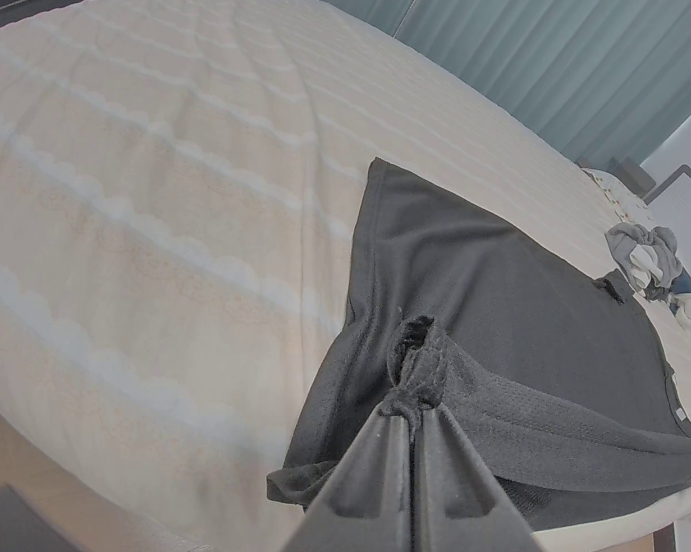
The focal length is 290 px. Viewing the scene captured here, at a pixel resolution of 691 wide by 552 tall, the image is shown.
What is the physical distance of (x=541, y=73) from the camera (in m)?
1.087

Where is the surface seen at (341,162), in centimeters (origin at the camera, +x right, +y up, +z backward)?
(-0.7, 10.9, -27.2)

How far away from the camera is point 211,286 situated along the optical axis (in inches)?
6.27

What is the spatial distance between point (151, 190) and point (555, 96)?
6.019 ft

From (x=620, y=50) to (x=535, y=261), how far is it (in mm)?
1713

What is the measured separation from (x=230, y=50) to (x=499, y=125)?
2.487 ft

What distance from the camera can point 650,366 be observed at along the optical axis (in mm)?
275

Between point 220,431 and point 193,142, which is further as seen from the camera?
point 193,142

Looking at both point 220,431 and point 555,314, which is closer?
point 220,431

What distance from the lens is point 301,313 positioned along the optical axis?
0.171 m

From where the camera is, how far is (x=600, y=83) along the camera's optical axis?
982 mm

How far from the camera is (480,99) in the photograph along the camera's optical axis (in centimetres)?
88.6

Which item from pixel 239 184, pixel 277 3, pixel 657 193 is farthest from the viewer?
pixel 657 193

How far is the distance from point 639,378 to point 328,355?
1.310 feet

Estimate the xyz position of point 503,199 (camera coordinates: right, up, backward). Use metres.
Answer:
(0.233, 0.114, -0.383)

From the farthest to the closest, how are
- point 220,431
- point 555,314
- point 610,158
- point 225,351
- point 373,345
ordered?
point 610,158 → point 555,314 → point 373,345 → point 225,351 → point 220,431

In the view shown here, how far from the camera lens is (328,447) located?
0.404ft

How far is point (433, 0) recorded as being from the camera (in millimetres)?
1026

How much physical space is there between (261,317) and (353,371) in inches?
2.25

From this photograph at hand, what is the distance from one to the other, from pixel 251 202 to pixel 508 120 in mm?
1086

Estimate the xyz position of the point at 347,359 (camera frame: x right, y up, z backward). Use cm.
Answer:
(0.0, -4.4, -15.4)

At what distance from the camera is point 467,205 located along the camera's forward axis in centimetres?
30.0
